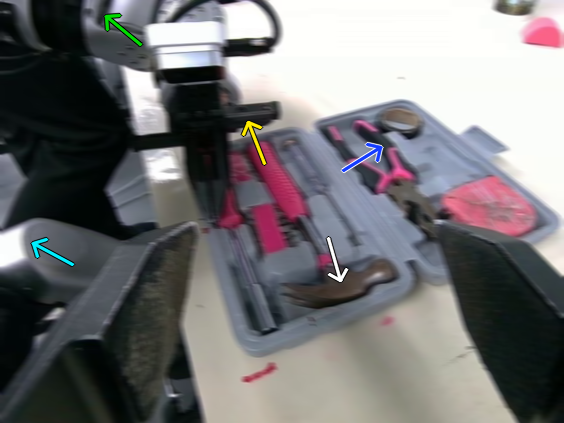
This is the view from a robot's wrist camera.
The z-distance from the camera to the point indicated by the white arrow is 0.22m.
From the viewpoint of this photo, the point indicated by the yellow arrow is 0.26m away.
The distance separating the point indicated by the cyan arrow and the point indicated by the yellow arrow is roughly 0.24m.
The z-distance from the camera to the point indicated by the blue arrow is 0.32m.
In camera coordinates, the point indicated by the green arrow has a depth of 0.25m.
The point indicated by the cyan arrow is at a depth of 0.33m.
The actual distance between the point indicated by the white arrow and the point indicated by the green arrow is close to 0.25m.
